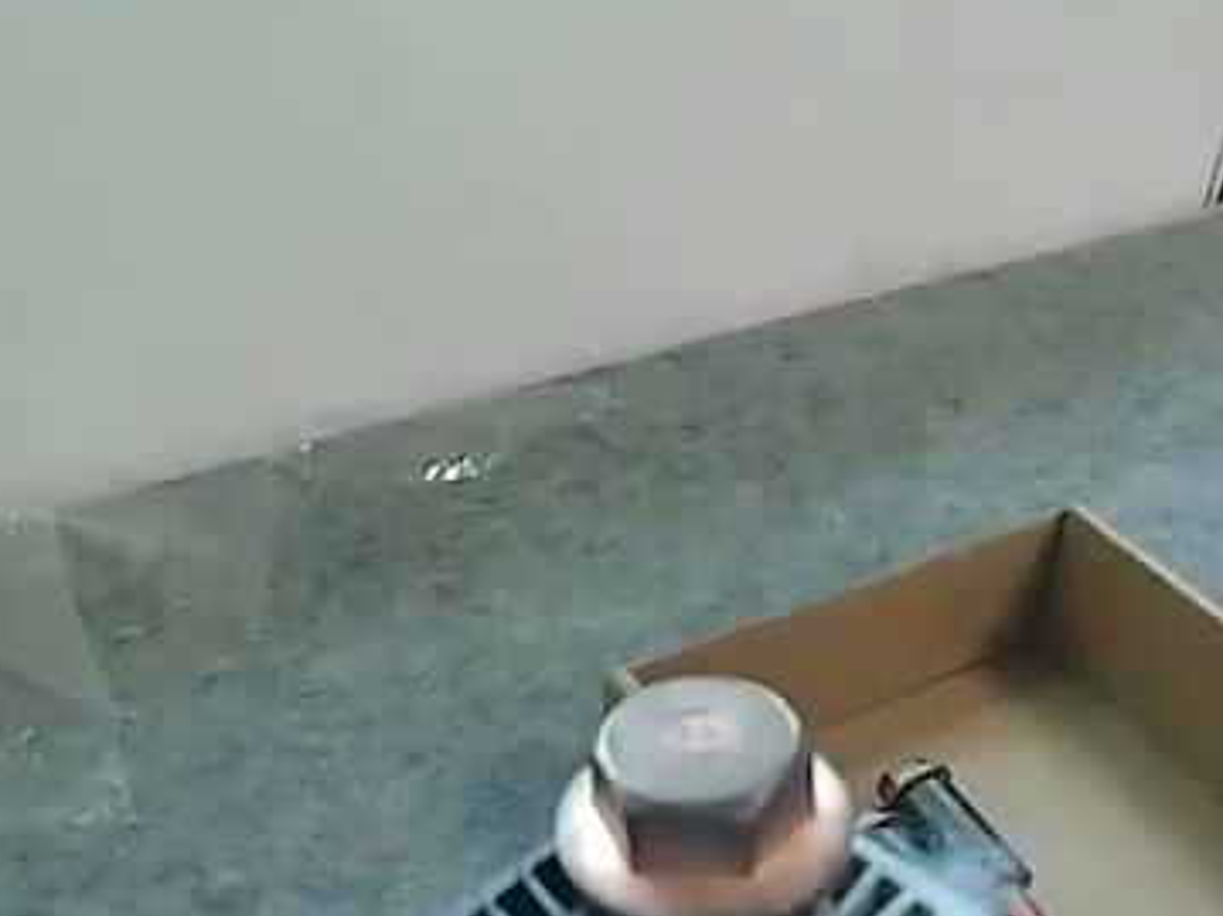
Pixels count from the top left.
Prompt: how wide would u say the bolt is
Give it in inches.
Response: 0.6 inches

